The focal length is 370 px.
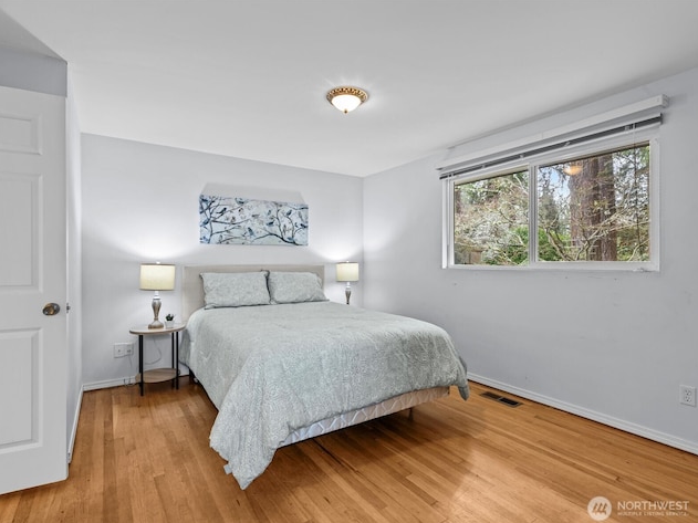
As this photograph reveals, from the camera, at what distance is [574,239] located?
2.96m

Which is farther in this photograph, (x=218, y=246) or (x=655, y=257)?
(x=218, y=246)

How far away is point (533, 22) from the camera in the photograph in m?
1.86

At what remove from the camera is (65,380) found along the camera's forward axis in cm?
203

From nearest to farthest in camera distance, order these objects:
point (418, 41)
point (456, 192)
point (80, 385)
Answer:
point (418, 41), point (80, 385), point (456, 192)

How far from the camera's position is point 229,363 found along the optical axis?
2301 mm

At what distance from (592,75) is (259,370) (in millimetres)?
2711

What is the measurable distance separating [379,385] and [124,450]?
5.33 feet

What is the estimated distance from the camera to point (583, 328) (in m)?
2.83

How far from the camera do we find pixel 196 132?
3.39 metres

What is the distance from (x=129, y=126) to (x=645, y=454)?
14.7 ft

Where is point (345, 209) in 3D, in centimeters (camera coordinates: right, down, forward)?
(-5, -70, 505)

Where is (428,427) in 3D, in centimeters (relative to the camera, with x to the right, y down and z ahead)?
(56, 117, 266)

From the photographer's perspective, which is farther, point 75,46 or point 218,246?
point 218,246

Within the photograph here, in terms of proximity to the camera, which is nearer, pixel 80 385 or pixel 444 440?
pixel 444 440

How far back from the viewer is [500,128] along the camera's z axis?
3323mm

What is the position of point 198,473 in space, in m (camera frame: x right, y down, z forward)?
(-0.83, 1.17, 2.06)

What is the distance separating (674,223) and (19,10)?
3795mm

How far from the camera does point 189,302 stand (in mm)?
3807

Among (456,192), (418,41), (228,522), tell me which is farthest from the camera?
(456,192)

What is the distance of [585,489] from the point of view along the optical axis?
6.35ft

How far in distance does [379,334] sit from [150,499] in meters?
1.48

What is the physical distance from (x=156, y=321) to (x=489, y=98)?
3.39 metres
